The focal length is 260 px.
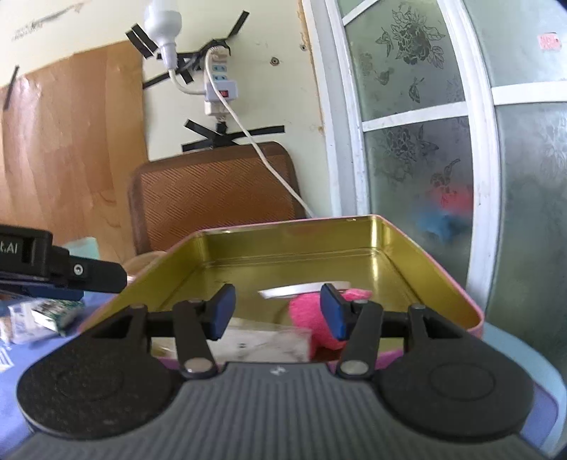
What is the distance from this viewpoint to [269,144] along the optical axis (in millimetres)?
566

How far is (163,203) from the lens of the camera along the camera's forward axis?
0.504 metres

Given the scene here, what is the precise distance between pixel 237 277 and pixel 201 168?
0.817 ft

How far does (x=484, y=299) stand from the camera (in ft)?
0.894

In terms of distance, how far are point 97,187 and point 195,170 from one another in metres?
0.232

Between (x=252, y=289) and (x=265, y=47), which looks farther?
(x=265, y=47)

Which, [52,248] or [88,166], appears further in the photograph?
[88,166]

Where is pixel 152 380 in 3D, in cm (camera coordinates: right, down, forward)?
(-2.8, 3.6, 4.9)

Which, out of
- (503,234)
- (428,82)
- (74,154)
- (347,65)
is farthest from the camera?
(347,65)

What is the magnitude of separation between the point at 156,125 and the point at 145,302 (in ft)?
1.314

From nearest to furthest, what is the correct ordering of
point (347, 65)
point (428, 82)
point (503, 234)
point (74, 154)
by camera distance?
1. point (503, 234)
2. point (428, 82)
3. point (74, 154)
4. point (347, 65)

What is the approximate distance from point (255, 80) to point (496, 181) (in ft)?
1.742

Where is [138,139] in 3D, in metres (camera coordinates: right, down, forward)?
(-0.294, -0.185, 0.489)

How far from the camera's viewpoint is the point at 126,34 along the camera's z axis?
426mm

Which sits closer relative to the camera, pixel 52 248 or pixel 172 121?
pixel 52 248

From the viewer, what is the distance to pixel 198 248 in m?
0.430

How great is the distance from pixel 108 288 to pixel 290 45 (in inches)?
26.40

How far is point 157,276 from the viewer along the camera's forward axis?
30.1 centimetres

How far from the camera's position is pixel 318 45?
0.535 m

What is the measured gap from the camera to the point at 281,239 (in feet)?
1.418

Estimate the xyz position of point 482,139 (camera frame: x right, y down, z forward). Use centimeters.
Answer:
(25.5, -10.7, 23.9)

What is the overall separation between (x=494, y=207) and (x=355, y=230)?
223 millimetres

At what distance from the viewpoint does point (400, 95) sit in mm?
413
